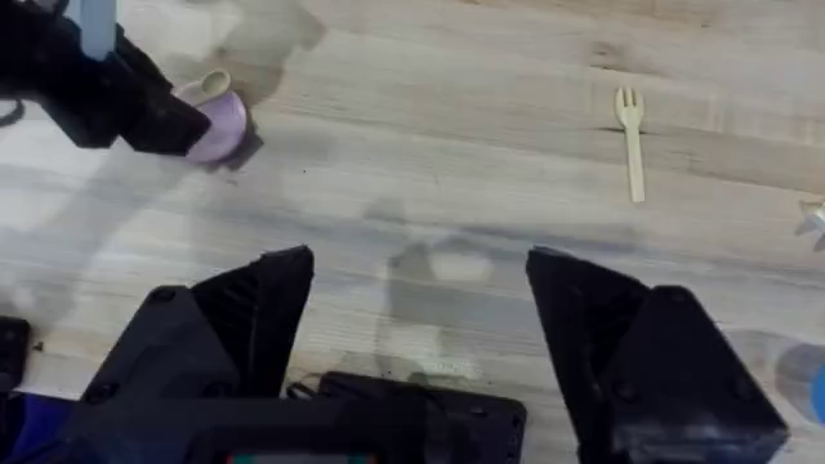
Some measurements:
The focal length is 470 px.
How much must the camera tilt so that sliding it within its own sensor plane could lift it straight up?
88°
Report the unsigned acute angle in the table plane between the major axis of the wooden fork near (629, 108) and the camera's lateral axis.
89°
